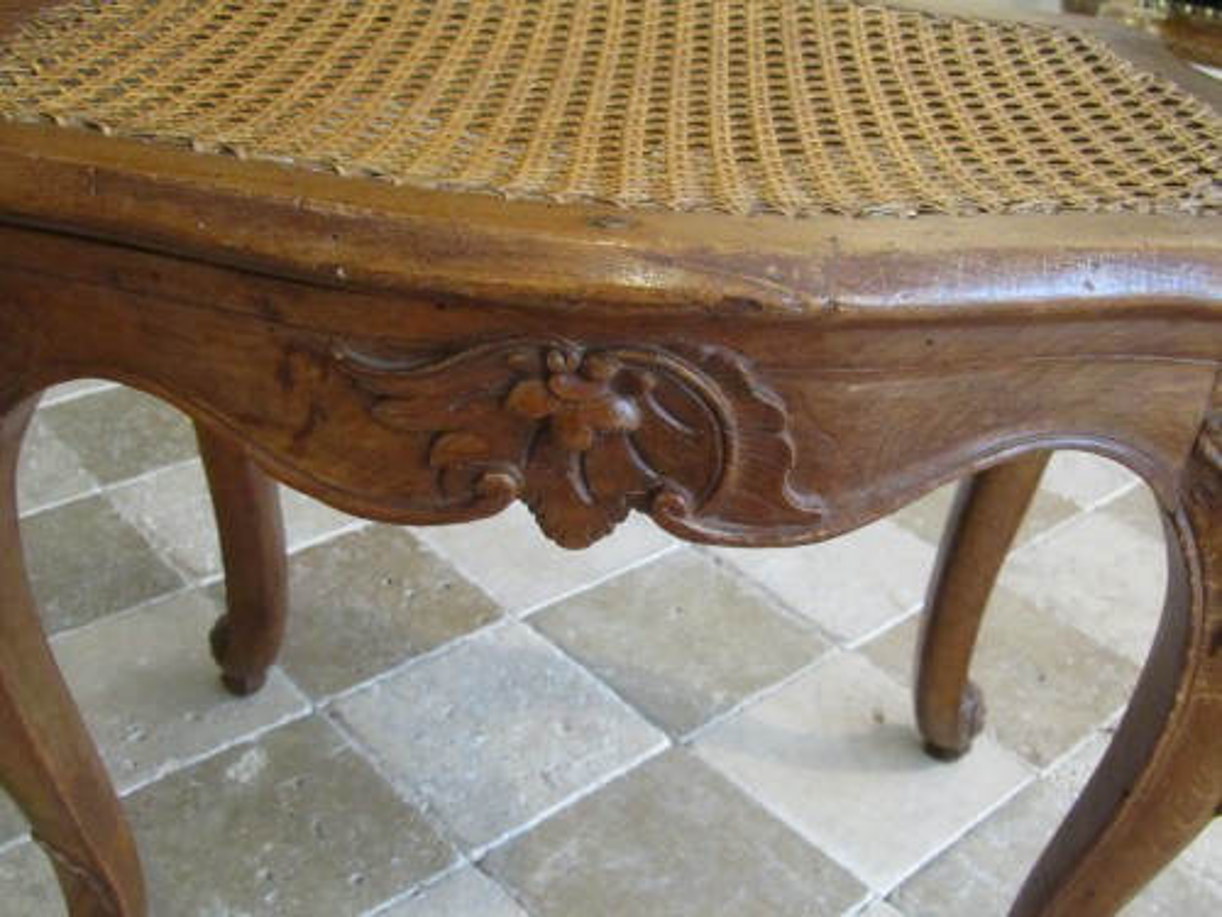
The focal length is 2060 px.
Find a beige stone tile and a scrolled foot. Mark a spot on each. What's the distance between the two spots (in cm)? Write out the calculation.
Beige stone tile: pixel (497, 732), depth ≈ 121.3 cm
Scrolled foot: pixel (964, 725), depth ≈ 119.4 cm
Offset across the image ≈ 27.1 cm
Depth offset = 121.3 - 119.4 = 1.9 cm
Distance = √(offset across the image² + depth offset²) = √(27.1² + 1.9²) = 27.2 cm
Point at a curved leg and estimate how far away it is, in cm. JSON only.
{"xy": [966, 600], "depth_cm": 113.4}
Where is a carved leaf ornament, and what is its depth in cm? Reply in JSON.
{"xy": [600, 434], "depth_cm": 78.9}
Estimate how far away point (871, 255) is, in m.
0.76
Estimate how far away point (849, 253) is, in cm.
76.4
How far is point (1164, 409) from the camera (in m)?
0.81
